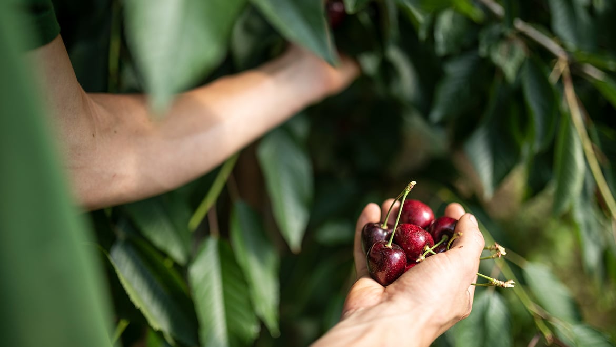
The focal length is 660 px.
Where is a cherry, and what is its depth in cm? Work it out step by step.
Position in the image: (386, 262)
Endpoints: (384, 241), (387, 285)
Span in pixels = √((387 − 384)² + (285 − 241)²) = 44 px
Actual span ≈ 2.5 cm
Distance = focal length × actual span ÷ span in pixels = 660 × 2.5 ÷ 44 = 37.5 cm
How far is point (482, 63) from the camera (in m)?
0.540
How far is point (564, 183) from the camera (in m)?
0.472
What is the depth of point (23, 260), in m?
0.213
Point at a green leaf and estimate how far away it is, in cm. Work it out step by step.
Position in the image: (257, 262)
Endpoints: (239, 201), (276, 335)
Span in pixels = √((276 − 239)² + (335 − 201)²) = 139 px
Actual span ≈ 11.1 cm
Distance = focal length × actual span ÷ span in pixels = 660 × 11.1 ÷ 139 = 52.7 cm
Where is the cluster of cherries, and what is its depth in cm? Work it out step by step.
Position in the image: (411, 240)
Endpoints: (361, 239), (504, 249)
Span in pixels = √((504 − 361)² + (249 − 239)²) = 143 px
Actual span ≈ 8.5 cm
Distance = focal length × actual span ÷ span in pixels = 660 × 8.5 ÷ 143 = 39.2 cm
